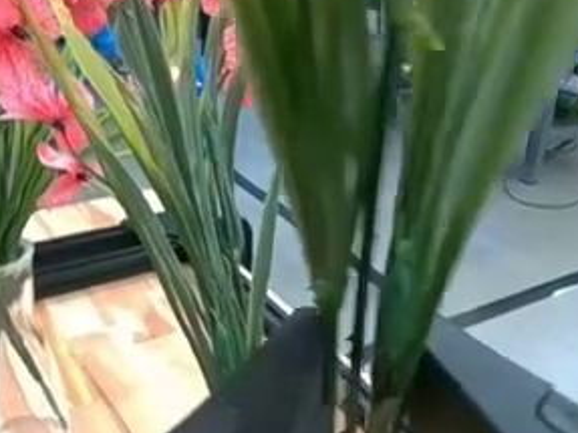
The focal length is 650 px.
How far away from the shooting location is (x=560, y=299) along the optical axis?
88.53 inches

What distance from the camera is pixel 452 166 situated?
7.9cm

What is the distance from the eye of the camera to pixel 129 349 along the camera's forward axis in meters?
0.523

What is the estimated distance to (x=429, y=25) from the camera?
0.247 ft

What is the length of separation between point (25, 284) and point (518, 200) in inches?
116.38

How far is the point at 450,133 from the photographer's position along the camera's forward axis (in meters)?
0.078

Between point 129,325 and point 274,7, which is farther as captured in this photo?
point 129,325

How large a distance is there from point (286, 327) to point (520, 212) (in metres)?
3.002

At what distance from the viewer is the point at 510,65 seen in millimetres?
75

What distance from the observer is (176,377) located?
49.3cm

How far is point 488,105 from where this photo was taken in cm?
7.7

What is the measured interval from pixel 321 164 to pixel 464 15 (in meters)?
0.024

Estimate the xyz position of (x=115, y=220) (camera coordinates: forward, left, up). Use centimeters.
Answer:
(72.5, 18.9, -0.4)

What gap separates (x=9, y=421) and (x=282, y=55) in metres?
0.406

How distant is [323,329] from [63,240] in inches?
23.80

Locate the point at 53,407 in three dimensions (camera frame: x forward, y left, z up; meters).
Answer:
(0.417, 0.149, -0.121)

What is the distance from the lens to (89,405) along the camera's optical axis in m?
0.460

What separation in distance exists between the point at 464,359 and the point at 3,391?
38.4cm

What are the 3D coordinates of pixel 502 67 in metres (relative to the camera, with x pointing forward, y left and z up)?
(0.075, -0.025, 0.017)

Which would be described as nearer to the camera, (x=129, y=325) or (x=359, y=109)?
(x=359, y=109)
